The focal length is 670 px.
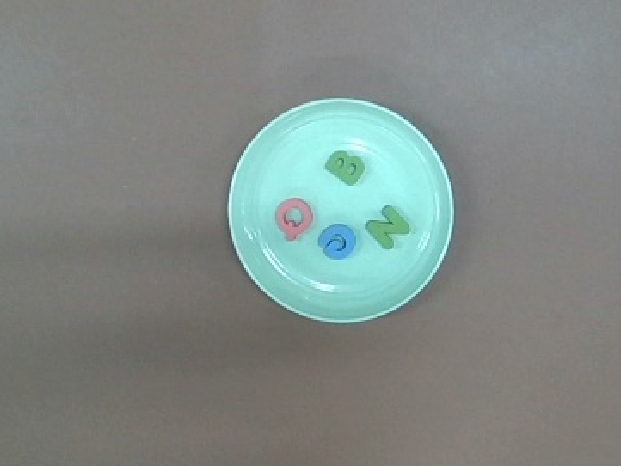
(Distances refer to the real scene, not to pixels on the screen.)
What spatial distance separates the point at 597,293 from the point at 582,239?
0.174ft

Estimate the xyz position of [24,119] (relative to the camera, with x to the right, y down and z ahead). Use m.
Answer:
(-0.258, -0.103, 0.636)

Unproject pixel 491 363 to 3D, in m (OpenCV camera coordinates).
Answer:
(0.171, 0.124, 0.615)

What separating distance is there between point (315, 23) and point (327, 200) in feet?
0.511

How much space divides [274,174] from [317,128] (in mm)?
57

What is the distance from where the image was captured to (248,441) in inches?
25.89

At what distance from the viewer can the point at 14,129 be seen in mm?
638

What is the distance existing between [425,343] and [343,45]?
28.2 centimetres

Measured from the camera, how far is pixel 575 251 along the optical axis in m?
0.589

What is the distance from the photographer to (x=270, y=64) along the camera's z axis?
0.600m

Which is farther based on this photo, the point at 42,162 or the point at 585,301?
the point at 42,162

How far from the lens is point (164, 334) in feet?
2.136

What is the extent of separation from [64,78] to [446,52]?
343 mm

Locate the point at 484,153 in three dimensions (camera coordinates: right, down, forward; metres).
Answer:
(0.156, -0.071, 0.587)

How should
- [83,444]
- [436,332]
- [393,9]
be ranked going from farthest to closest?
1. [83,444]
2. [436,332]
3. [393,9]

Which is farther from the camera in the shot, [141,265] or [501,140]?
[141,265]

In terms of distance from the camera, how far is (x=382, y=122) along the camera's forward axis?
583 mm

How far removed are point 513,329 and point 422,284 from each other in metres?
0.103

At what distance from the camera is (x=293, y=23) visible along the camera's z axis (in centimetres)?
59.2

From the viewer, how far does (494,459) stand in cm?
62.9

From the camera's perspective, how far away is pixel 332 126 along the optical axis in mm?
596

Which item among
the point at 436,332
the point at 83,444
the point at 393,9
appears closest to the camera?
the point at 393,9
